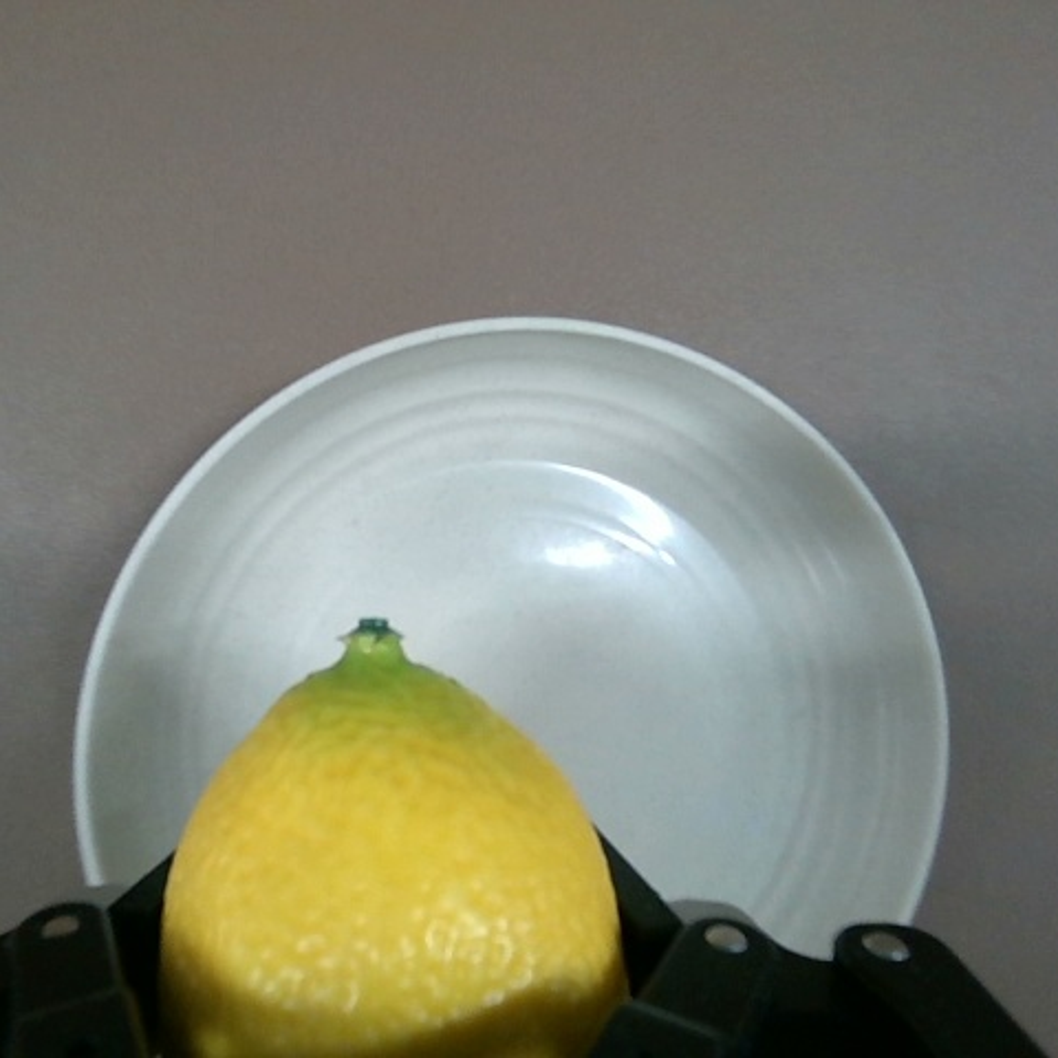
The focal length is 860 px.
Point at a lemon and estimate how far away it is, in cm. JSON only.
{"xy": [391, 887], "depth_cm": 9.6}
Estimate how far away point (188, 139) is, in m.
0.201
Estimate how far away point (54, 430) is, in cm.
19.9
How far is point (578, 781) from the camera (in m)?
0.206
